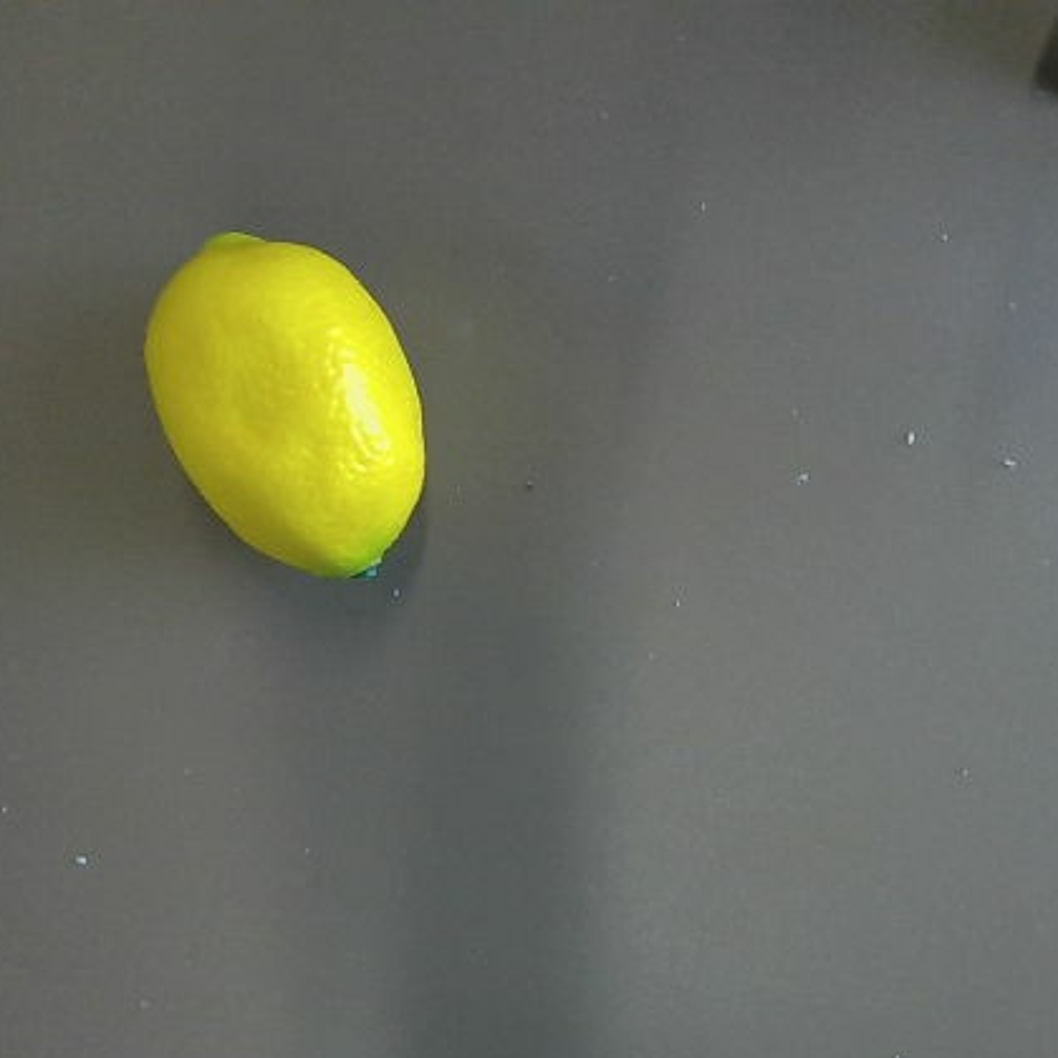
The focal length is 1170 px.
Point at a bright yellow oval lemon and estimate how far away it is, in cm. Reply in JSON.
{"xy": [286, 402], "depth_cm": 28.3}
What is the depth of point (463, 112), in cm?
32.7
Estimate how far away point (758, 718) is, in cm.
35.4
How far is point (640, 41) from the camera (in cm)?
32.2
